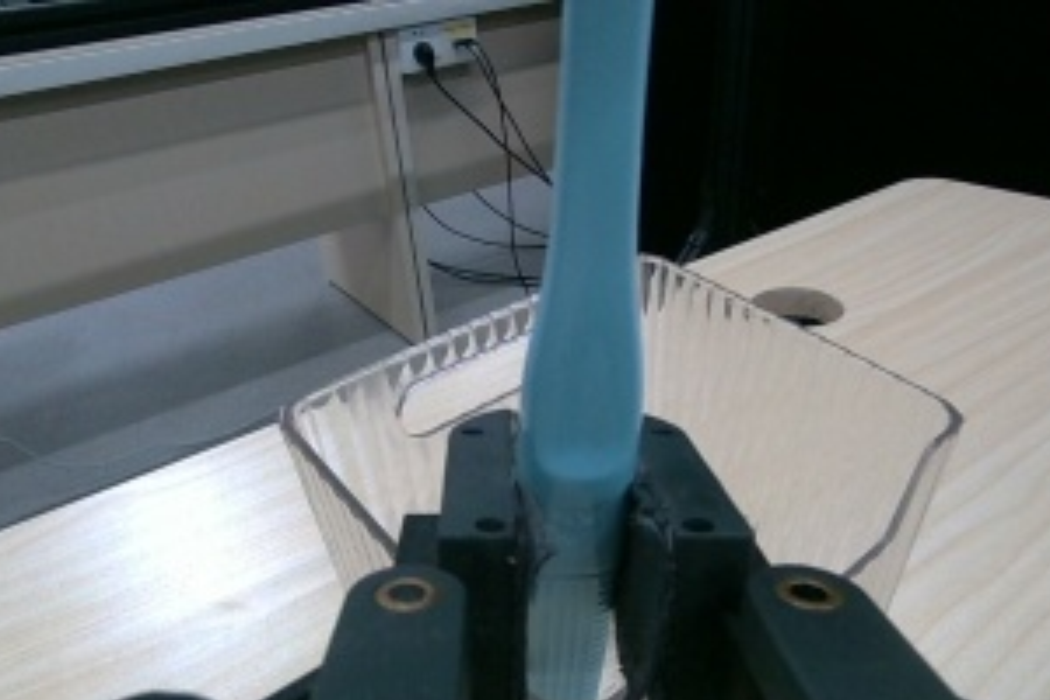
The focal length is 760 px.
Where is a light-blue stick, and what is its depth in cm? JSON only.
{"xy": [586, 379], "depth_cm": 8.2}
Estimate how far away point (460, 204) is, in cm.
193.9
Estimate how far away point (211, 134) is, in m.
1.378
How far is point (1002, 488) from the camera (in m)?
0.285
